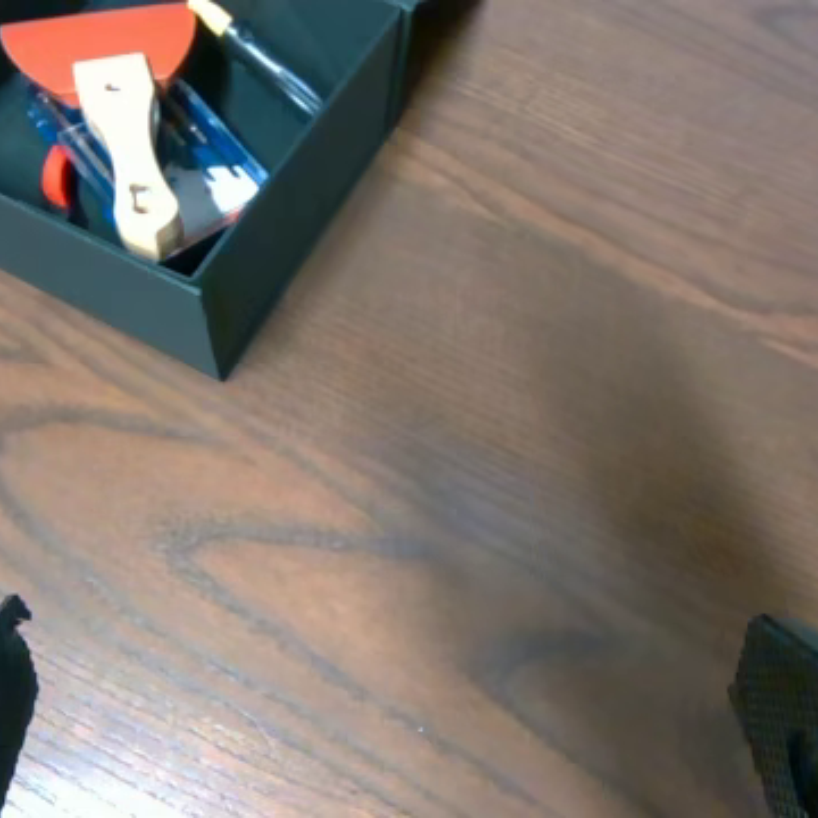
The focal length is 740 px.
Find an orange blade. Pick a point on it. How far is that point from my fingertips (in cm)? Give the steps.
Where the fingertips would meet: at (375, 676), depth: about 9.5 cm
Orange blade: at (48, 44), depth: about 34.4 cm
Ahead = object depth - fingertip depth = 34.4 - 9.5 = 24.9 cm
Right of the fingertips: about -15.4 cm
Down from the fingertips: about -20.5 cm
Total distance = sqrt(ahead^2 + right^2 + down^2) = sqrt(24.9^2 + (-15.4)^2 + (-20.5)^2) = 35.7 cm
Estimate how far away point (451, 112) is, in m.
0.422
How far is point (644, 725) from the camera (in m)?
0.297
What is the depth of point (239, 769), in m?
0.276
